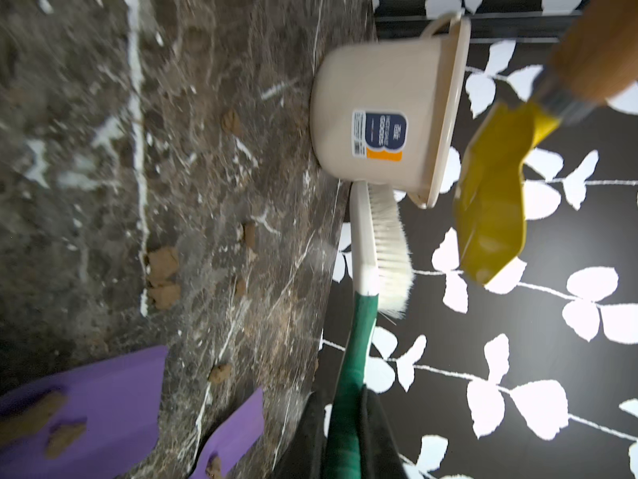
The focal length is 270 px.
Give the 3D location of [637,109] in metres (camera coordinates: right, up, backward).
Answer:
(0.636, 0.242, -0.494)

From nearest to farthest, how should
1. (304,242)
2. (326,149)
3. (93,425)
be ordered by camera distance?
(93,425) → (326,149) → (304,242)

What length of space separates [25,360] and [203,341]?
122 mm

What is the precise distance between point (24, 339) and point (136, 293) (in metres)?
0.05

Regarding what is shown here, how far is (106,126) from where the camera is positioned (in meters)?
0.15

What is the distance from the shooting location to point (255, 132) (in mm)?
267

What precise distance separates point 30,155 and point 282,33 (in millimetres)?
242

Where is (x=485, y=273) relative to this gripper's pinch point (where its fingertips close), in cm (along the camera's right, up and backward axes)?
(6.7, 3.9, -2.0)

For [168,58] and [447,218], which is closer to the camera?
[168,58]

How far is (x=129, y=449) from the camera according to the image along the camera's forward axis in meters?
0.17

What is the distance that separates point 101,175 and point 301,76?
0.25 m

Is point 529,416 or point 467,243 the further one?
point 529,416

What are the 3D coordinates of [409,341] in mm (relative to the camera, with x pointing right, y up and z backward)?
(206, -216, -586)

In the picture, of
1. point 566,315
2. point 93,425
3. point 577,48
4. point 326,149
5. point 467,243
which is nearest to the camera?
point 577,48

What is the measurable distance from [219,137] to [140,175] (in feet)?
0.24

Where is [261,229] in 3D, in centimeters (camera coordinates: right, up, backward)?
(-6.3, 0.9, -30.4)

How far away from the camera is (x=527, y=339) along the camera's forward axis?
0.51 m

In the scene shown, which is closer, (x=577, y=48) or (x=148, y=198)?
(x=577, y=48)

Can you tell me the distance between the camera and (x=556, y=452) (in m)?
0.47

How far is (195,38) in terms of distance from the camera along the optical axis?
0.626 ft

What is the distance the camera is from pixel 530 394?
499 mm

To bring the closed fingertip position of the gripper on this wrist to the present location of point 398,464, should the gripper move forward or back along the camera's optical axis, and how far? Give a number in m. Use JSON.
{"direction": "back", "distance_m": 0.033}

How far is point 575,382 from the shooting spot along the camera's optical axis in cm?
47.8

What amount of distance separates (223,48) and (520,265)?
61.7 centimetres

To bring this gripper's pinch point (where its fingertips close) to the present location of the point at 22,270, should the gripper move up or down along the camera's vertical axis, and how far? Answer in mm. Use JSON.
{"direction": "up", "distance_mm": 40}

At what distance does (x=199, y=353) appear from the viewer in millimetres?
244

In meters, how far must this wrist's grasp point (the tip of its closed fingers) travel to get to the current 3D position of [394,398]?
0.59
